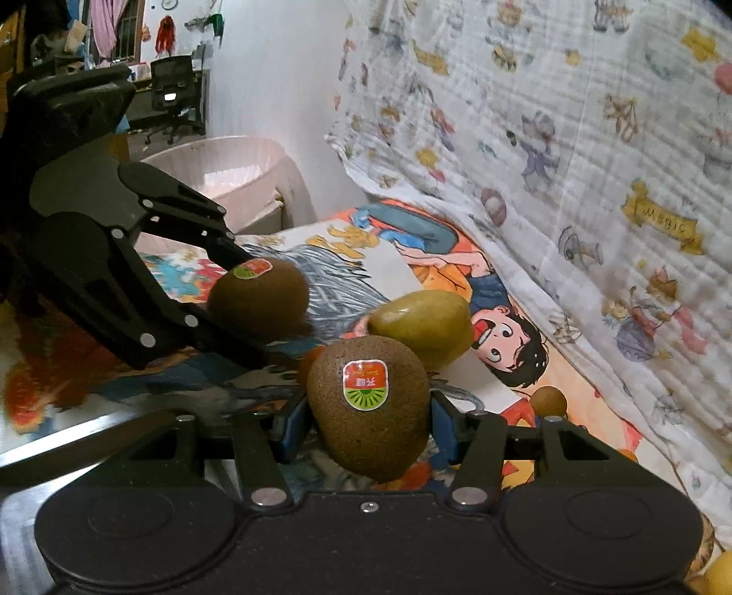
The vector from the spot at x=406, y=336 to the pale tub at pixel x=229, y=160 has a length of 1034 mm.
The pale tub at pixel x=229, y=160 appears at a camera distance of 968 mm.
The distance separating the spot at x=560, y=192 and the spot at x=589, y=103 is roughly 83 mm.
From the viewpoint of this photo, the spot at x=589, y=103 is 185 mm away.
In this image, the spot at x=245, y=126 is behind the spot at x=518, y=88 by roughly 998 mm.
